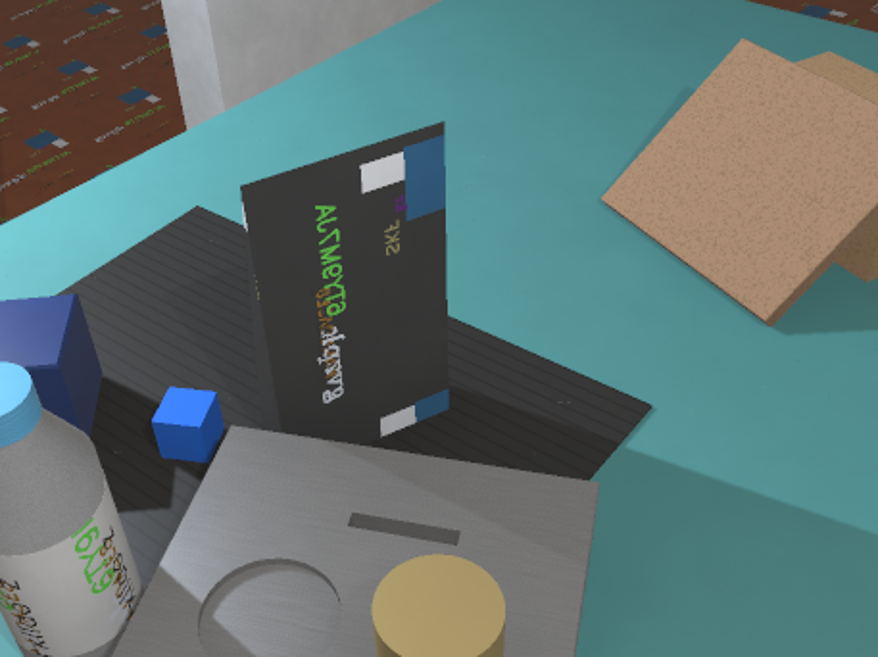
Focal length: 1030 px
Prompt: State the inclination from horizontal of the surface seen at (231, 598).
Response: 0 deg.

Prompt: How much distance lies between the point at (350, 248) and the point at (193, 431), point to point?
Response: 124 mm.

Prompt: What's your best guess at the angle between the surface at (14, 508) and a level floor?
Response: 61 deg.

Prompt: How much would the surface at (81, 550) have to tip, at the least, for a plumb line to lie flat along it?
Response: 0 deg.

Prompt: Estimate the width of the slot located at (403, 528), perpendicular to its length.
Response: 8 mm.

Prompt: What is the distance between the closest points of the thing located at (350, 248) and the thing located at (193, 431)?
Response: 21 mm.

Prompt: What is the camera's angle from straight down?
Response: 51 deg.

